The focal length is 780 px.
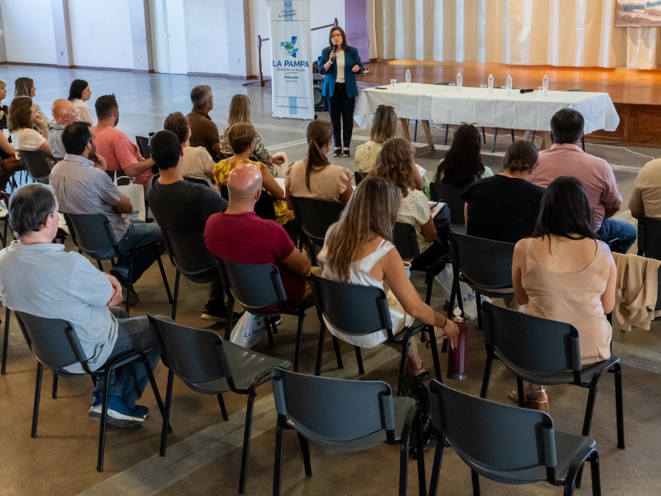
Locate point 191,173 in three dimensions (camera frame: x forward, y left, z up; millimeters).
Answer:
(5315, 957, 511)

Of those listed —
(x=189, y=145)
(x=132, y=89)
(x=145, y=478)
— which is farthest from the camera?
(x=132, y=89)

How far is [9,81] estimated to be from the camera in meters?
17.9

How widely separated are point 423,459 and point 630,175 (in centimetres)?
577

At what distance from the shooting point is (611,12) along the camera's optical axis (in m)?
12.0

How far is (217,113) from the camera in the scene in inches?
475

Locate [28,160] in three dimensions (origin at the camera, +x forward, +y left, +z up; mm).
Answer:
(6489, 2570, 745)

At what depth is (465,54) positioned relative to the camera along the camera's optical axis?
44.5ft

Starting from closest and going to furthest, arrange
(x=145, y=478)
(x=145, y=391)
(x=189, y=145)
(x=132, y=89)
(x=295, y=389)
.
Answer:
(x=295, y=389)
(x=145, y=478)
(x=145, y=391)
(x=189, y=145)
(x=132, y=89)

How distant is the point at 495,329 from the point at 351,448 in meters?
0.86

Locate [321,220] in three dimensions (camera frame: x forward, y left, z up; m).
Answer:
(4.69, 0.06, 0.16)

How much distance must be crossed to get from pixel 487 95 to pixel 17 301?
6.40m

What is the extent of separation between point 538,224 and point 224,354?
134 centimetres

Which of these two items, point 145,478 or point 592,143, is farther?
point 592,143

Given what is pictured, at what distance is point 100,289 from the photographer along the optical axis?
126 inches

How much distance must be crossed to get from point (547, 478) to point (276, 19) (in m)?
9.34

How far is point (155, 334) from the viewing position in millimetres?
3170

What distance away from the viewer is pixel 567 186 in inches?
120

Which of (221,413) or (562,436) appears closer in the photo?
(562,436)

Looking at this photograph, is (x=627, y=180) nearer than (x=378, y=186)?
No

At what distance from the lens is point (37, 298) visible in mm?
3110

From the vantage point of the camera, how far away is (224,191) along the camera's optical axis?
5292 mm

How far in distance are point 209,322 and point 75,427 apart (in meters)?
1.26
